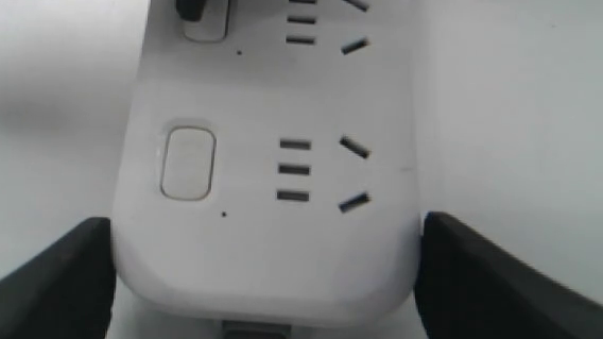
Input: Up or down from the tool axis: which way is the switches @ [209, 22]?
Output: You'd move up.
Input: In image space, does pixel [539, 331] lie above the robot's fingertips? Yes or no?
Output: No.
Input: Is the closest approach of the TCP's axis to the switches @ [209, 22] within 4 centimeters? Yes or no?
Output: no
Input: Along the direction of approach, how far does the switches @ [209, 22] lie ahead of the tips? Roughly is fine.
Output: Still 2 centimeters.
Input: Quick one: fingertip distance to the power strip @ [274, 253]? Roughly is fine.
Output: Estimated at 2 centimeters.
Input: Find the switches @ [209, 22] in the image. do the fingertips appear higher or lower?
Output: In the image, the fingertips appear lower than the switches @ [209, 22].
